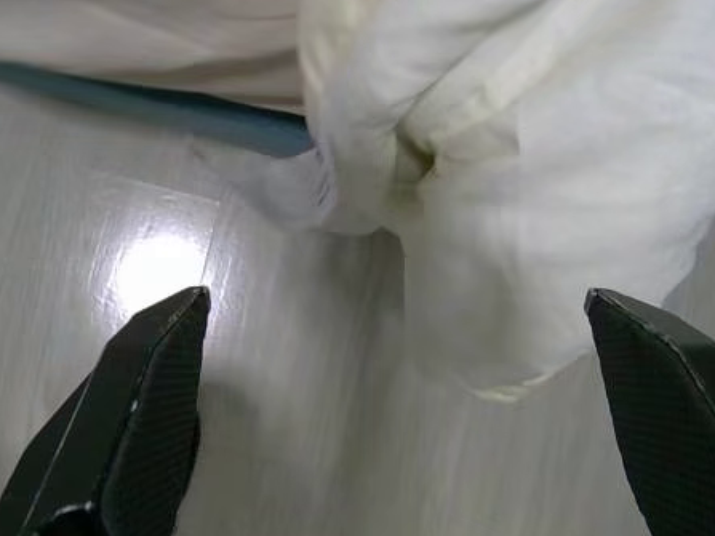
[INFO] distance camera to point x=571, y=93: 18.0 cm.
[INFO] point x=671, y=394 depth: 8.9 cm.
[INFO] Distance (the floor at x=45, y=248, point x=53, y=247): 0.7 cm.
